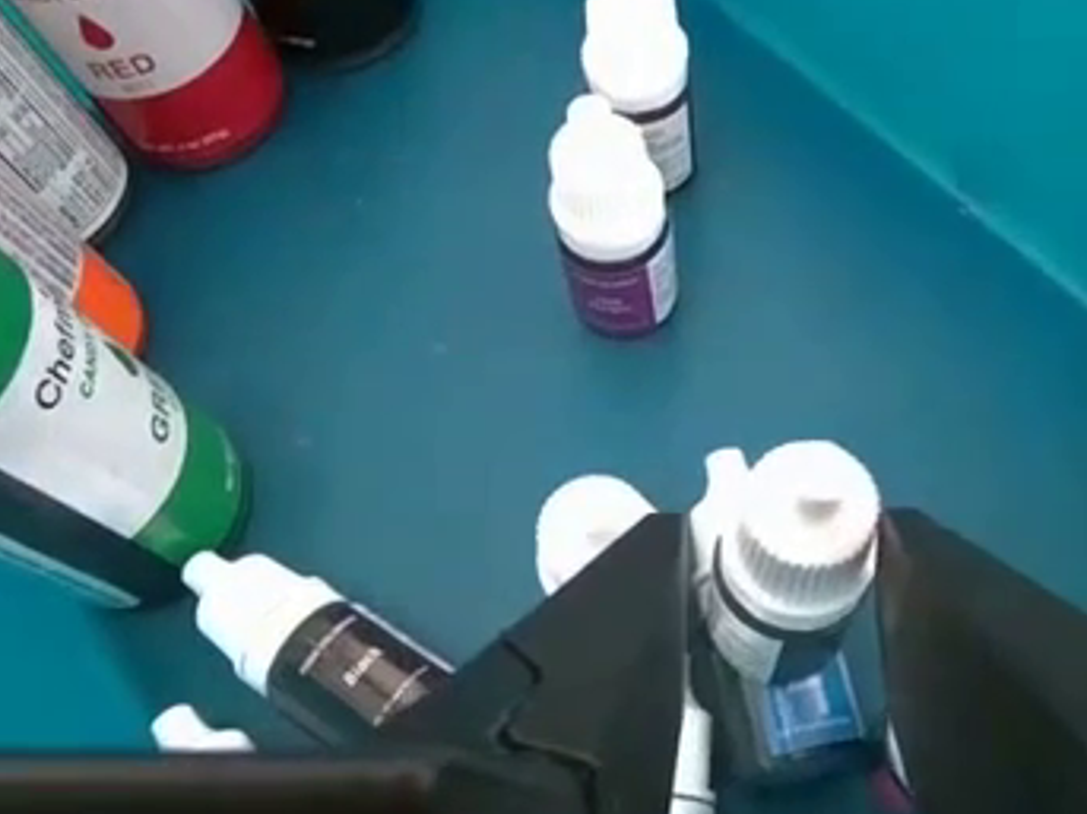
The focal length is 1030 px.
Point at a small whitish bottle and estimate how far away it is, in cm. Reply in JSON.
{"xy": [635, 42], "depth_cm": 16.7}
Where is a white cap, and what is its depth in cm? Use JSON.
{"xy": [255, 593], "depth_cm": 15.2}
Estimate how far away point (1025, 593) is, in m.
0.084
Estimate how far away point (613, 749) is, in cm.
6.3
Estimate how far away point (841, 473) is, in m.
0.102
